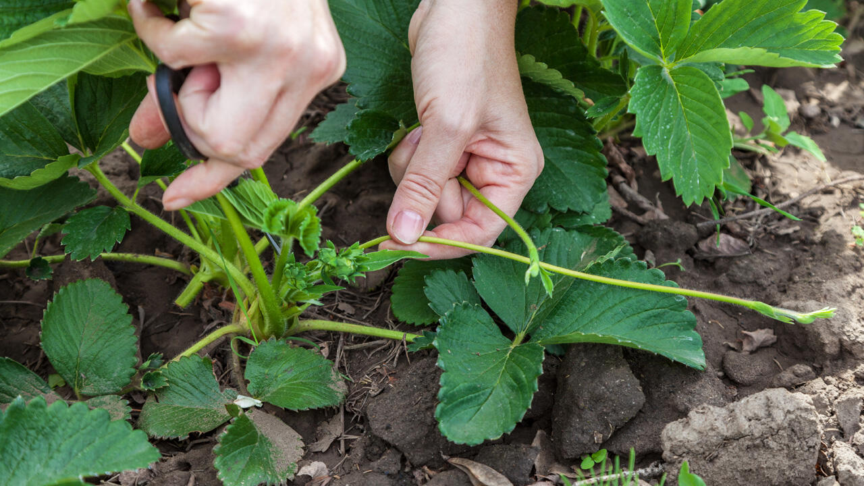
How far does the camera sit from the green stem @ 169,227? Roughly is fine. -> The depth is 0.51 m.
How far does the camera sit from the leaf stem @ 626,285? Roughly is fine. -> The depth is 0.49 m.
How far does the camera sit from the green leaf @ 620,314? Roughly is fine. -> The depth is 0.50 m.
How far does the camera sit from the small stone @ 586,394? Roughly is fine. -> The depth is 0.48 m.
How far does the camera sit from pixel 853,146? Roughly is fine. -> The depth is 0.70 m.
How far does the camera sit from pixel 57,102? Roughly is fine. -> The depth is 0.50 m.
